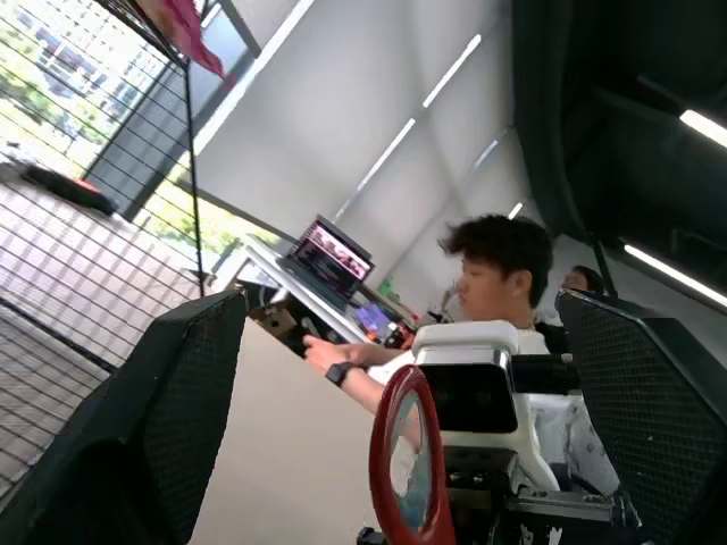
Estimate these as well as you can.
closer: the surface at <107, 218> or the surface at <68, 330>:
surface at <68, 330>
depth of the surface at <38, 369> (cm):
25.7
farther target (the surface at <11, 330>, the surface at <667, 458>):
surface at <11, 330>
